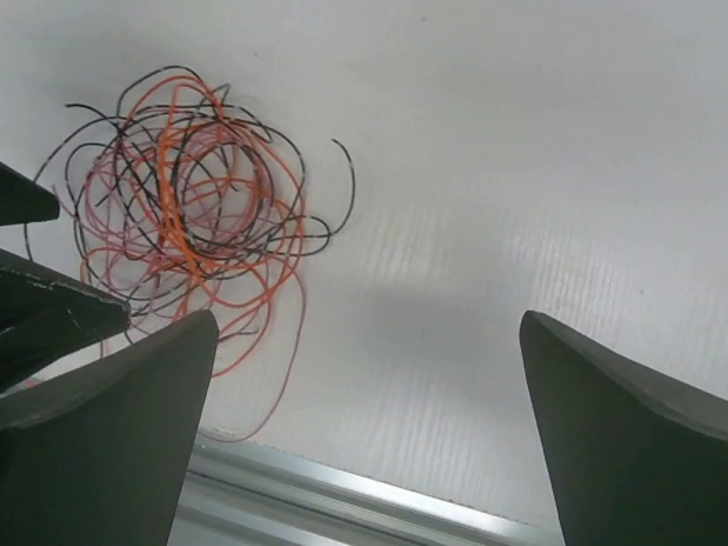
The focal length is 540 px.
Camera distance of point column 447, row 130? -> 11.9 in
For this image, determine the depth of point column 615, row 21. -> 11.4 in
depth from camera for point column 557, row 83 -> 11.5 in
Camera-to-point column 261, row 167 range? -> 12.6 in
